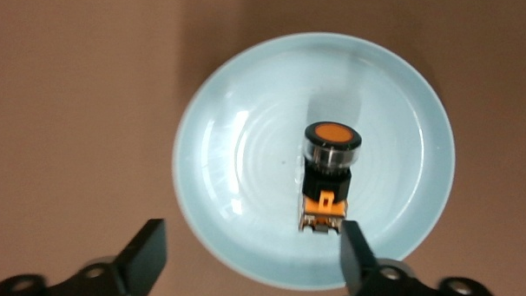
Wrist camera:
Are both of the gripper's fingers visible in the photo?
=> Yes, both fingers can be seen at the bottom edge.
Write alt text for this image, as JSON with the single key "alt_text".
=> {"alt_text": "A black and orange push-button switch lying on a round light blue plate, with two dark gripper fingers at the bottom edge."}
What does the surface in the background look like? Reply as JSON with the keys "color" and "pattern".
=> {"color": "brown", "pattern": "plain"}
How far is the orange switch at (x=328, y=174) from me, looking through this camera? Reply in plain English.
=> It's 0.199 m away.
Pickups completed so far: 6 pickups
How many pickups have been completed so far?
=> 6 pickups
Check whether the light blue plate at (x=254, y=164) sits less than 0.17 m away from the jaw tips.
=> yes
I need to point straight at the orange switch at (x=328, y=174). How much left/right, how much up/down? Reply in plain English.
=> Approximately 0.042 m right and 0.024 m up.
